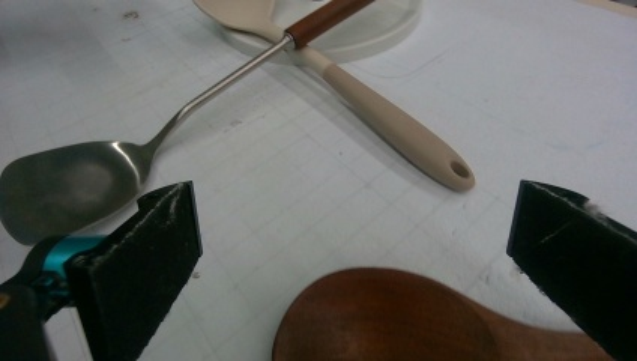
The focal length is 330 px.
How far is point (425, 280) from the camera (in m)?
0.149
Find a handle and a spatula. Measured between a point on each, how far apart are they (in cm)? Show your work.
Handle: pixel (418, 145), depth ≈ 19.6 cm
Spatula: pixel (242, 15), depth ≈ 30.3 cm
Offset across the image ≈ 18.6 cm
Depth offset = 30.3 − 19.6 = 10.7 cm
Straight-line distance = √(offset across the image² + depth offset²) = √(18.6² + 10.7²) = 21.5 cm
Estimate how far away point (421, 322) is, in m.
0.139
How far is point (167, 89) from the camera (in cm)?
27.3
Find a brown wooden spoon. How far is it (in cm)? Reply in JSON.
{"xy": [373, 313], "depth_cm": 14.4}
